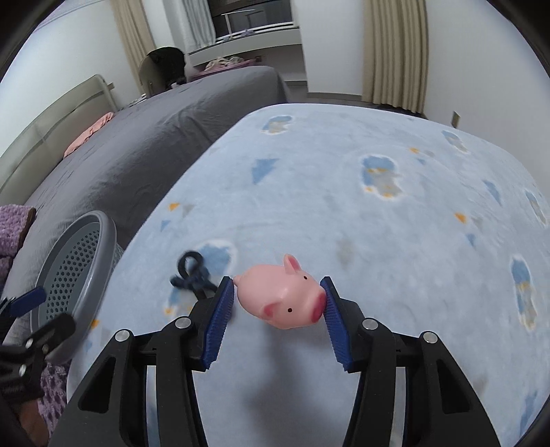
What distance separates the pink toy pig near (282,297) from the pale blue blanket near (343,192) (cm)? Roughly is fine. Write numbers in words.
Fifteen centimetres.

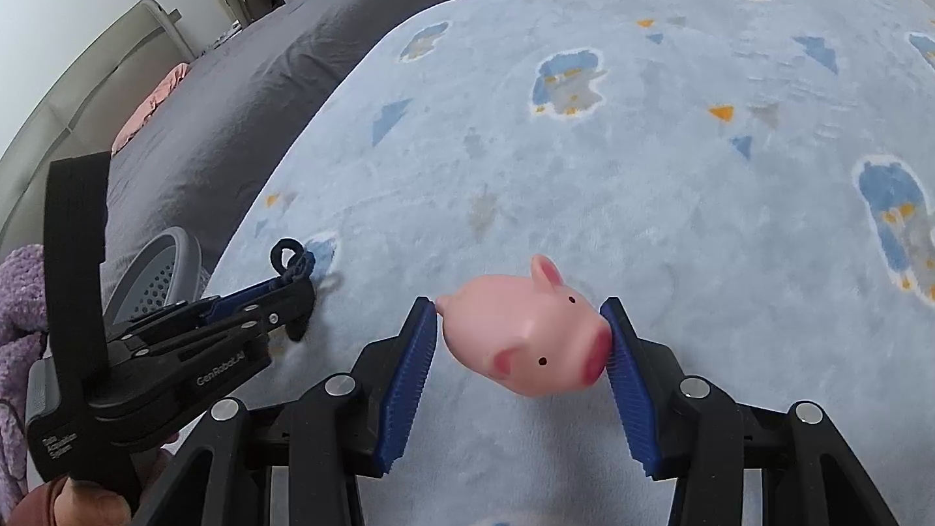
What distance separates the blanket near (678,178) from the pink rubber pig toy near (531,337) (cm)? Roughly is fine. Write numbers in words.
Thirteen centimetres.

